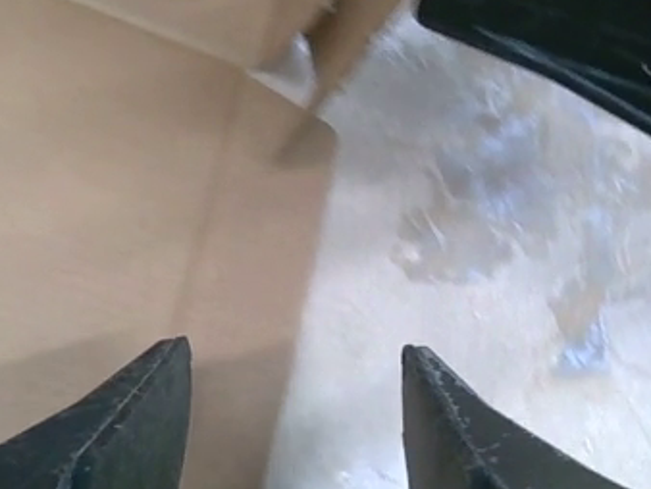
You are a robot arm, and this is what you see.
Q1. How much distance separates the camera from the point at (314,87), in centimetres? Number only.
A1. 16.4

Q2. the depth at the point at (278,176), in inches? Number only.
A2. 7.7

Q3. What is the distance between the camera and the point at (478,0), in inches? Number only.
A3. 4.9

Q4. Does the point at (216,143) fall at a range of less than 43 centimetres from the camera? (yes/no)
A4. yes

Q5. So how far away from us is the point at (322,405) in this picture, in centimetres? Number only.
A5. 18.2

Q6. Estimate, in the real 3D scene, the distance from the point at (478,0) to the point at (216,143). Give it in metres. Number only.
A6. 0.087

